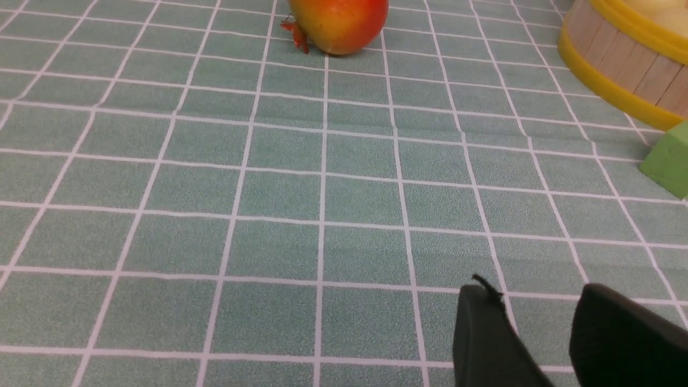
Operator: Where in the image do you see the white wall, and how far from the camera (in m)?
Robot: not visible
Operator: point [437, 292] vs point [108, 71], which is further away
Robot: point [108, 71]
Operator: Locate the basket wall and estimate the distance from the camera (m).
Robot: [618, 65], 0.38 m
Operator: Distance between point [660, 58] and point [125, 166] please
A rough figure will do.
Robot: 0.37 m
